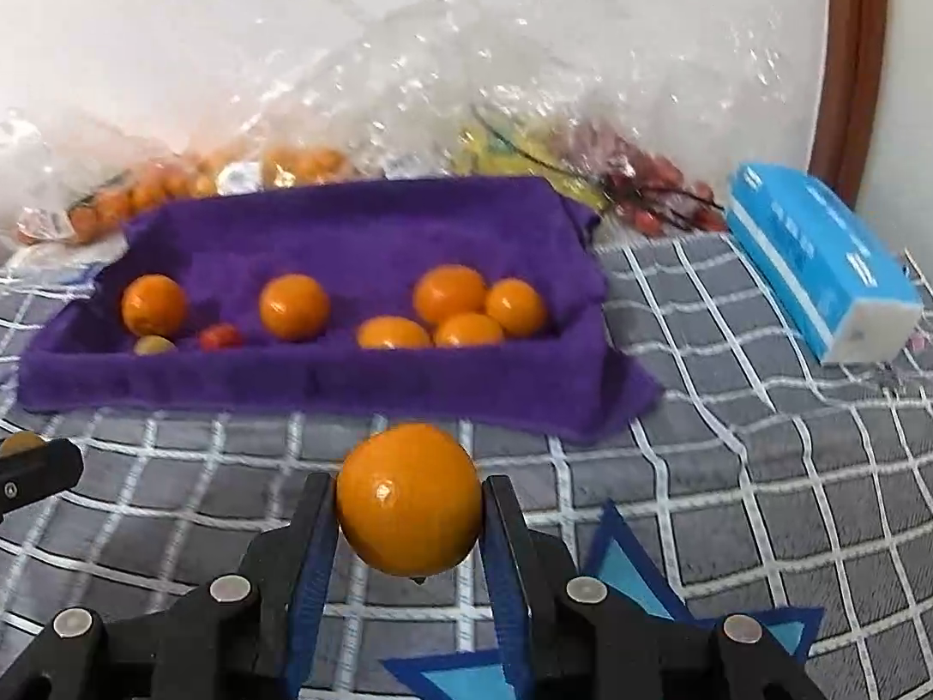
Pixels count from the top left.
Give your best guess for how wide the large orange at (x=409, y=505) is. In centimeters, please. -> 3.1
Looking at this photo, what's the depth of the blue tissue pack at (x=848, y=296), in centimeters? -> 22.0
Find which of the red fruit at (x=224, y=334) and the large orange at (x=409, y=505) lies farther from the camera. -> red fruit
